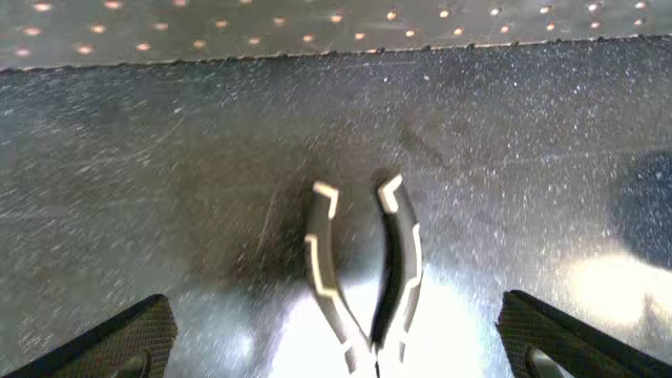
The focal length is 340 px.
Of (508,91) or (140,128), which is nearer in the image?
(140,128)

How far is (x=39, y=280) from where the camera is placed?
0.160 m

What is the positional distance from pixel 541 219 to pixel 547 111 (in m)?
0.063

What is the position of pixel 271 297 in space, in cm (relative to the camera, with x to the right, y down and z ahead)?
(-2.9, 5.5, 17.2)

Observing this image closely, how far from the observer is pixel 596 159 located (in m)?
0.198

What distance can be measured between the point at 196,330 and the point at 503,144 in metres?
0.191

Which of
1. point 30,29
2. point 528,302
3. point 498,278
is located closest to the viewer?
point 528,302

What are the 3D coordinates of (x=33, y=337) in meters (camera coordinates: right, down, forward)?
(-0.139, 0.069, 0.158)

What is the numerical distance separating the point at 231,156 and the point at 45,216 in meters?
0.092

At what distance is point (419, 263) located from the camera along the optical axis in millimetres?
168

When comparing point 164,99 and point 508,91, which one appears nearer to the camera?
point 164,99

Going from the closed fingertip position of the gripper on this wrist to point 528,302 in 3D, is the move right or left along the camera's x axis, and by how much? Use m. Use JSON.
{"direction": "right", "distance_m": 0.050}

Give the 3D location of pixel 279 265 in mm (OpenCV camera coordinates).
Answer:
(-25, 38, 174)

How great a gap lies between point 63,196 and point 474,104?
217mm

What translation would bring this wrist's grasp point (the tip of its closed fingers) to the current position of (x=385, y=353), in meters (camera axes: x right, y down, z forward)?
(0.028, 0.044, 0.068)

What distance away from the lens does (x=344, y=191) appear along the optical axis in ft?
0.588

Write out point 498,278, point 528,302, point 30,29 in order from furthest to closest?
point 498,278
point 30,29
point 528,302

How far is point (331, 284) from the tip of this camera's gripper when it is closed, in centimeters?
6.6

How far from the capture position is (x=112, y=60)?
0.165 m

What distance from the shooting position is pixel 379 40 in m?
0.177

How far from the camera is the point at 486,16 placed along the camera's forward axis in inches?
6.61

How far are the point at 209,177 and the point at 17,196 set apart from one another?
0.292ft

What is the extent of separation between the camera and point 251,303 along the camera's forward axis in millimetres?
171

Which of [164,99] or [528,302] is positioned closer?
[528,302]

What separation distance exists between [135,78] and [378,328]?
175 mm

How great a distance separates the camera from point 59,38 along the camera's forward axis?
0.149 meters

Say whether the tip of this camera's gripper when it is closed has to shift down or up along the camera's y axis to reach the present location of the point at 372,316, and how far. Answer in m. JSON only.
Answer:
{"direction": "down", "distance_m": 0.031}
